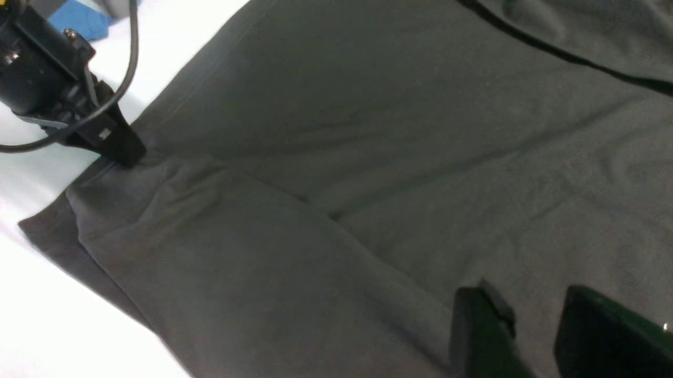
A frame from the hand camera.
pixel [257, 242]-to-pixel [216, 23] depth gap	13.0 centimeters.
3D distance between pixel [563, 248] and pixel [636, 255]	4.7 centimeters.
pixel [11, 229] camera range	40.9 centimeters.
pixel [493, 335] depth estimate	9.0 centimeters.
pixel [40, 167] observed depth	43.6 centimeters.
